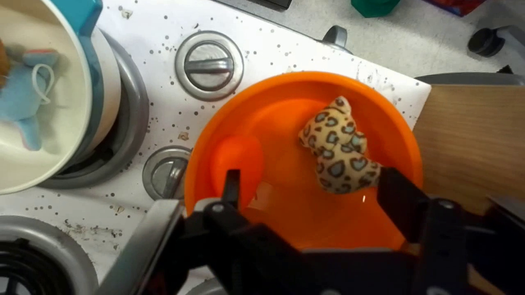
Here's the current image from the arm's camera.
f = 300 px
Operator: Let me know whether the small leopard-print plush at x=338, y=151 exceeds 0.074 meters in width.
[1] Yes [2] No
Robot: [2]
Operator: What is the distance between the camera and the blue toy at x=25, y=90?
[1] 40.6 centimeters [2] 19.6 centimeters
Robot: [2]
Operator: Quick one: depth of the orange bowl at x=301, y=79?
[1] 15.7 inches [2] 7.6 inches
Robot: [2]
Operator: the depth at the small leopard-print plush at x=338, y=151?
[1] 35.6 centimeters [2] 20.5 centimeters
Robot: [2]
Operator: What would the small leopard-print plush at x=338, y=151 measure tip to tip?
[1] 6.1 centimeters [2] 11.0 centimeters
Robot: [1]
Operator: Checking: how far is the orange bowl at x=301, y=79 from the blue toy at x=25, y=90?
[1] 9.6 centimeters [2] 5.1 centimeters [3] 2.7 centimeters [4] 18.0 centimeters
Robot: [4]
